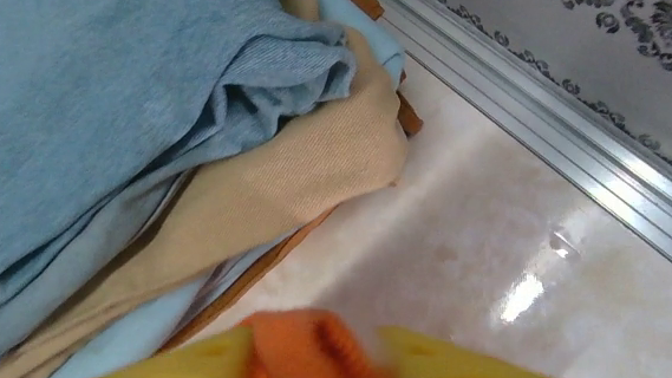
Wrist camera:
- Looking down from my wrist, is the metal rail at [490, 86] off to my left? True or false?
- false
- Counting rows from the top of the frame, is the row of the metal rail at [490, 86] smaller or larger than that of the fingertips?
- smaller
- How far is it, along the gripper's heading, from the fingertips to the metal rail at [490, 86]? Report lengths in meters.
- 0.248 meters
